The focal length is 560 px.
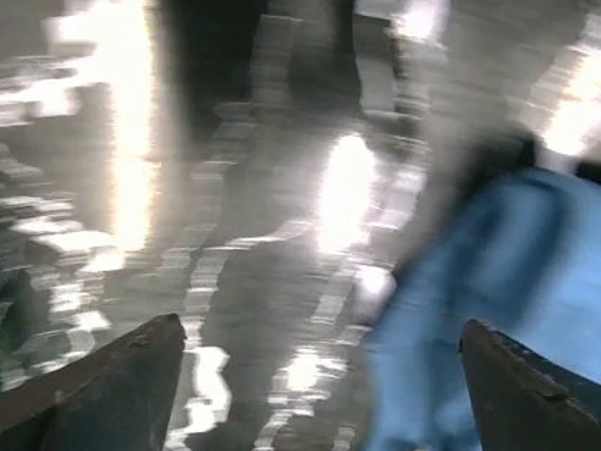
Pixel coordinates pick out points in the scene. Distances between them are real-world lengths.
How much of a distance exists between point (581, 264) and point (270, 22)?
0.134 metres

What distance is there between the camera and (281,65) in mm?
167

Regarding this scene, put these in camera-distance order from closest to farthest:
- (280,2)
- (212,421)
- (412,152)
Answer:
(280,2) → (412,152) → (212,421)

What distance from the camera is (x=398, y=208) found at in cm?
19.5

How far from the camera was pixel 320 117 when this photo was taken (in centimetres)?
17.6

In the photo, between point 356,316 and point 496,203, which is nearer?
point 496,203

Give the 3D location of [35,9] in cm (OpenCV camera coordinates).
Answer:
(-7.1, -5.8, 15.5)

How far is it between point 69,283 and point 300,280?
0.270ft

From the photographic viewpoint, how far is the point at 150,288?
0.207 meters

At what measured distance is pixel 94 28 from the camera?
15.9cm

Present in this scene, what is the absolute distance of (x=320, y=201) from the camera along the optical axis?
0.192m

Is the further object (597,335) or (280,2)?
(597,335)

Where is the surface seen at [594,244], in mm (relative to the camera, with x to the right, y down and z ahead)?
(103, 7, 191)

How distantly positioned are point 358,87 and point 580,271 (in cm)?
10.4

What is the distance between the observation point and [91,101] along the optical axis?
0.169 metres

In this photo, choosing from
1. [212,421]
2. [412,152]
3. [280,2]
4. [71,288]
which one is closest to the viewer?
[280,2]

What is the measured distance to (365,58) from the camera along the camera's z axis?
0.167 metres

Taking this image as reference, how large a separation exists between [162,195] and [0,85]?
5.5cm

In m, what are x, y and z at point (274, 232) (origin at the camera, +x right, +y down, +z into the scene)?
(-0.009, 0.003, 0.197)

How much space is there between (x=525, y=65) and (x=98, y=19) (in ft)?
0.409

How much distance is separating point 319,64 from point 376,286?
0.286ft

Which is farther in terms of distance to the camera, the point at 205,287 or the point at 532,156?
the point at 205,287

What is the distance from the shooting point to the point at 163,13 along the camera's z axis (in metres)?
0.158
